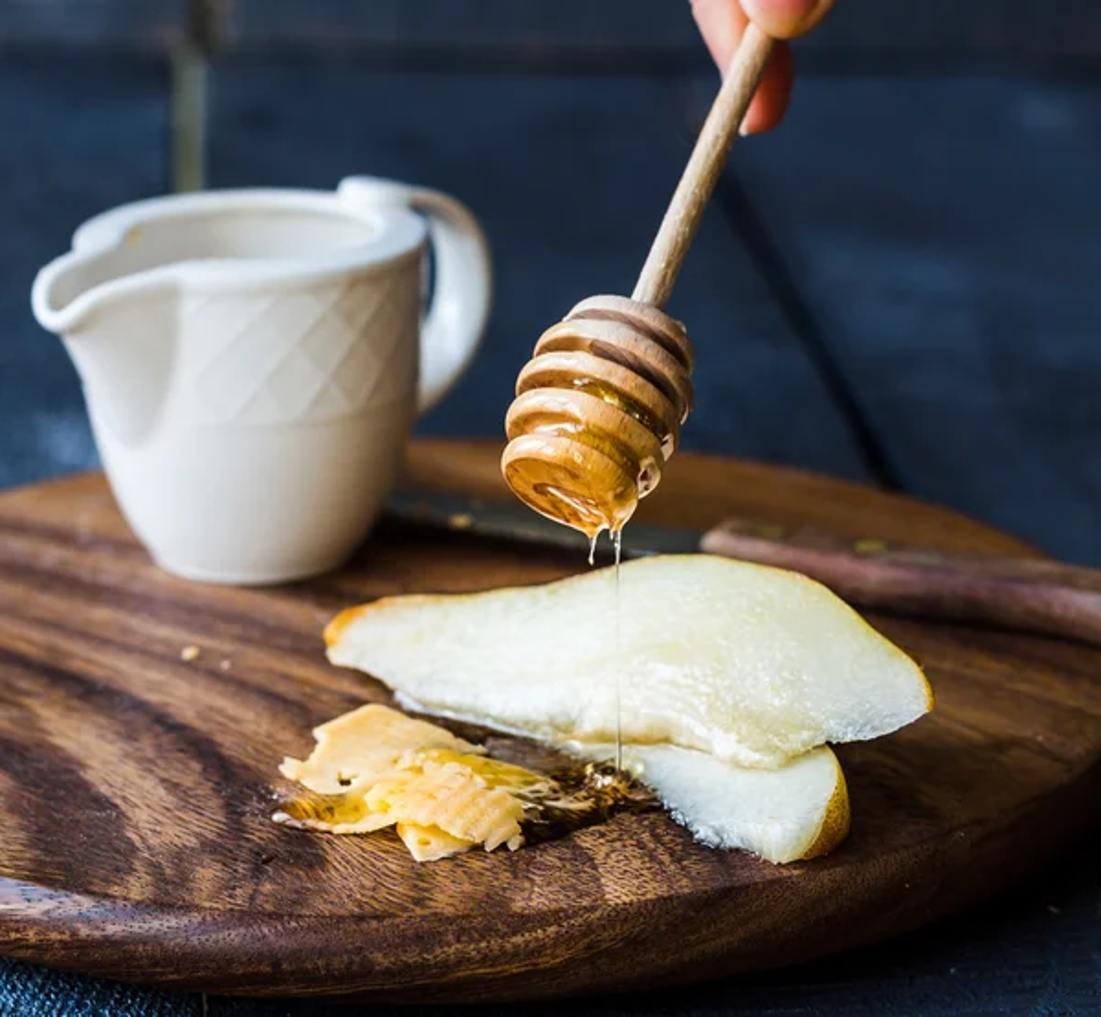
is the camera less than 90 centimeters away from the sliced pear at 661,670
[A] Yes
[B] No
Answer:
A
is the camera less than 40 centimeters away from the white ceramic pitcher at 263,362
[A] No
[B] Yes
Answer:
A
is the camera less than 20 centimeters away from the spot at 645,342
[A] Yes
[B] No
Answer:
B
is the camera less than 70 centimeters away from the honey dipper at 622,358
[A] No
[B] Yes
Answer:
B
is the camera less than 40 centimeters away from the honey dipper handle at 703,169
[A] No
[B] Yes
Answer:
A
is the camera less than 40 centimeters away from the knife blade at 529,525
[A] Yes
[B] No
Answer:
B
